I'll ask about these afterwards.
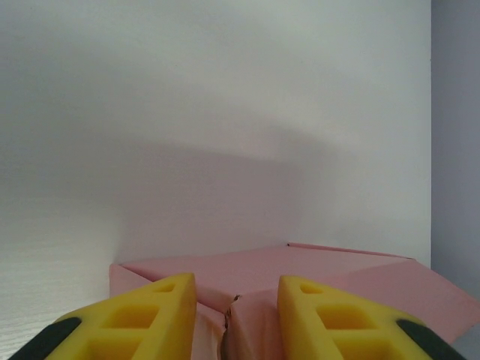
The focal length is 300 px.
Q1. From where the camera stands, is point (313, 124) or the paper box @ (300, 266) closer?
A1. The paper box @ (300, 266).

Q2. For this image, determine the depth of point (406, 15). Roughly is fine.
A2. 0.44 m.

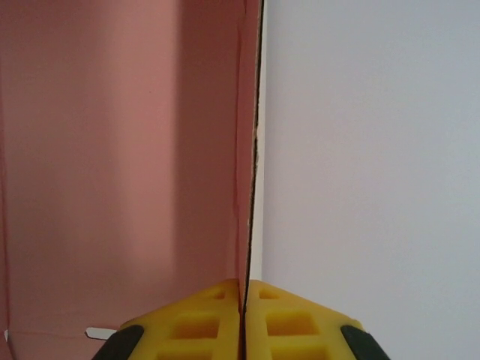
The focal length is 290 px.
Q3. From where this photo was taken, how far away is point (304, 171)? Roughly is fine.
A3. 0.51 m.

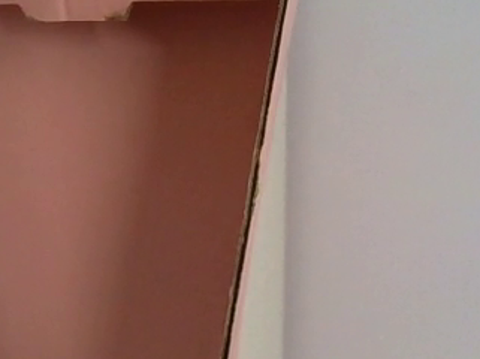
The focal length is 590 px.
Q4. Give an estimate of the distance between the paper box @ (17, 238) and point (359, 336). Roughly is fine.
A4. 0.47 m.

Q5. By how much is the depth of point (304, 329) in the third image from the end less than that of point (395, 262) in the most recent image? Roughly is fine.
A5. 0.48 m.

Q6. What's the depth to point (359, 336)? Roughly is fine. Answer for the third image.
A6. 0.57 m.

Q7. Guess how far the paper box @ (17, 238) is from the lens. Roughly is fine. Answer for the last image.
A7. 0.16 m.

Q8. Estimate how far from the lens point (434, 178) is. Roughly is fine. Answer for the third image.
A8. 0.52 m.

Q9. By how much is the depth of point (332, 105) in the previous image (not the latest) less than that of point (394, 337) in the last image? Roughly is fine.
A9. 0.08 m.

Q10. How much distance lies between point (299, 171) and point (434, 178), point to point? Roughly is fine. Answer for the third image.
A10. 0.12 m.

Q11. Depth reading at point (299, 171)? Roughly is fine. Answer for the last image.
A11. 0.57 m.

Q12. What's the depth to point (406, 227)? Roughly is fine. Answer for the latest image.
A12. 0.54 m.

